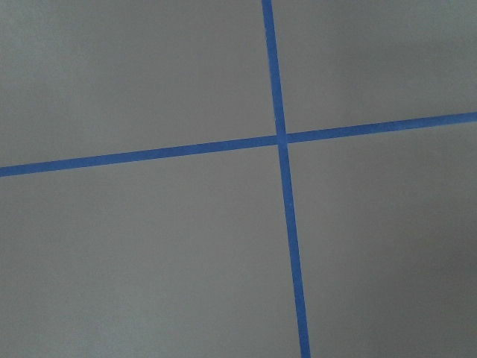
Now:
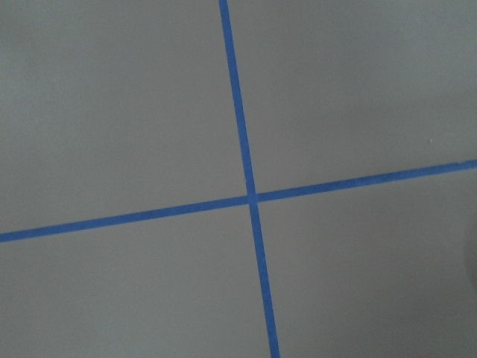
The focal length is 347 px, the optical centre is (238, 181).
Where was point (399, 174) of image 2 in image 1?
[444, 117]
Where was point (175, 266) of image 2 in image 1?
[197, 208]
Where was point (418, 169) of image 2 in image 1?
[464, 113]
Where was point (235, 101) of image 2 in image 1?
[267, 30]
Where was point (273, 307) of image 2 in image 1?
[299, 253]
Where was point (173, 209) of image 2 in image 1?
[196, 147]
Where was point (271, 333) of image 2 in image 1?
[296, 280]
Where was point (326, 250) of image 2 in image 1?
[358, 196]
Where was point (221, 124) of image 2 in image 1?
[251, 55]
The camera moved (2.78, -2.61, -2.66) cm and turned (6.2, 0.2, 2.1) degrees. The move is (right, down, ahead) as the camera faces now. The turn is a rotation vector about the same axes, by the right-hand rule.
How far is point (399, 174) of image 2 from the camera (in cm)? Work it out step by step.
Same point in image 1: (444, 117)
Lens distortion: small
Corrected for the turn = (444, 117) rotated by (-6.2, -0.2, -2.1) degrees = (438, 148)
Disparity in x = 438 − 399 = 39 px
Pixels from centre = 438 − 238 = 200 px
Depth = (focal length × move right − pixels from centre × move ahead) ÷ disparity = (347 × 2.78 − 200 × (-2.66)) ÷ 39 = (964.66 − (-532)) ÷ 39 = 1496.66 ÷ 39 = 38.4 cm
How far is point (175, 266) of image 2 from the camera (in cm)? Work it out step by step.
Same point in image 1: (197, 208)
Lens distortion: small
Corrected for the turn = (197, 208) rotated by (-6.2, -0.2, -2.1) degrees = (197, 248)
Disparity in x = 197 − 175 = 22 px
Pixels from centre = 197 − 238 = -41 px
Depth = (focal length × move right − pixels from centre × move ahead) ÷ disparity = (347 × 2.78 − (-41) × (-2.66)) ÷ 22 = (964.66 − 109.06) ÷ 22 = 855.6 ÷ 22 = 38.9 cm
